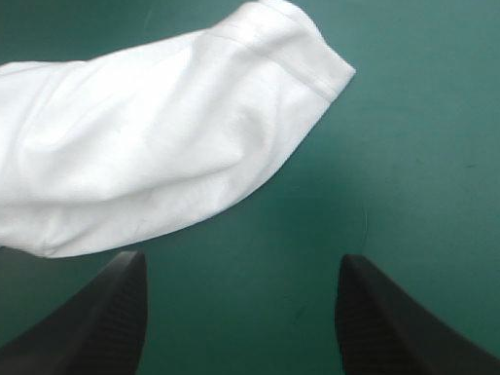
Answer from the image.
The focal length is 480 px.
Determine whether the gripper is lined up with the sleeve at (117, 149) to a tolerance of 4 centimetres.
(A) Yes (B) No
B
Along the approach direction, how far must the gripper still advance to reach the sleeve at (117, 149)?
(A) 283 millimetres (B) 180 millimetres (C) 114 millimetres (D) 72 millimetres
C
